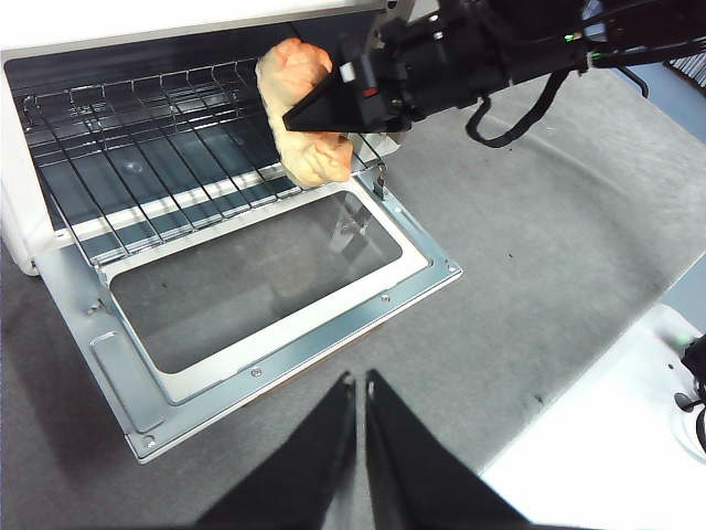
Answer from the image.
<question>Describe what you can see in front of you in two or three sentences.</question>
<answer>A white toaster oven stands with its glass door folded down and its wire rack showing. Another black robot gripper is holding a light brown, bread-like item over the right side of the rack. My own dark gripper fingers are blurry at the bottom of the view.</answer>
<question>Estimate how far from the lens the point at <552, 243> is.</question>
<answer>It's roughly 57.1 cm from the lens.</answer>
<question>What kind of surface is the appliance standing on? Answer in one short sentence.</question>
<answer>It's standing on a plain grey surface.</answer>
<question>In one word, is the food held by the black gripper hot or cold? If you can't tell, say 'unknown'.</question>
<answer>Unknown</answer>
<question>From where this photo was taken, how far away is the surface at <687, 144>?</question>
<answer>81.0 cm, roughly.</answer>
